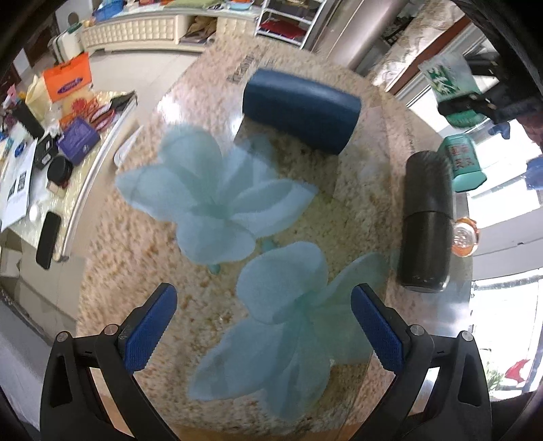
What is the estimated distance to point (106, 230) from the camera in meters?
0.15

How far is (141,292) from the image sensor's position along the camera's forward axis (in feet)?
0.49

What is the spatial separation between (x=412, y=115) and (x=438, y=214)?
0.983ft

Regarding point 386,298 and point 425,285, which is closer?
point 425,285

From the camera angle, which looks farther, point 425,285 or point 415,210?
point 415,210

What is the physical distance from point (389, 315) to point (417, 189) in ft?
0.65

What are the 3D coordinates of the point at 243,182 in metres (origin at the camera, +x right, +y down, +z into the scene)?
(-0.022, -0.041, 0.194)

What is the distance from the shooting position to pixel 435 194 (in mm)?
179

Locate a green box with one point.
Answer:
(463, 163)

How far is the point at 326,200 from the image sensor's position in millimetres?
211

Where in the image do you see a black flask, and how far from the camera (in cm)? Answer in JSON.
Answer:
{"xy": [425, 220], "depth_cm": 18.1}

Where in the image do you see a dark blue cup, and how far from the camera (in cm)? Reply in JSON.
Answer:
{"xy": [300, 110], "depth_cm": 17.0}

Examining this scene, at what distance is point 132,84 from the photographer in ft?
3.08

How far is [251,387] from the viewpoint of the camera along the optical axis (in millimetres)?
151

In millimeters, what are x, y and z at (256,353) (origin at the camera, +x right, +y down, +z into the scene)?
(-9, 114, 161)

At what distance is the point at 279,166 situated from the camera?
0.21 m

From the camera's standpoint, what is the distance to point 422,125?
327 millimetres

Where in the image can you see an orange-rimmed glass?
[464, 237]

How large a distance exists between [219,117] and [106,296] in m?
0.21

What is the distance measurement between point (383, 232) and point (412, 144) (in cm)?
21.1

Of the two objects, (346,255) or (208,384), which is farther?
(346,255)

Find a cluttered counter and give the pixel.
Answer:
(44,163)
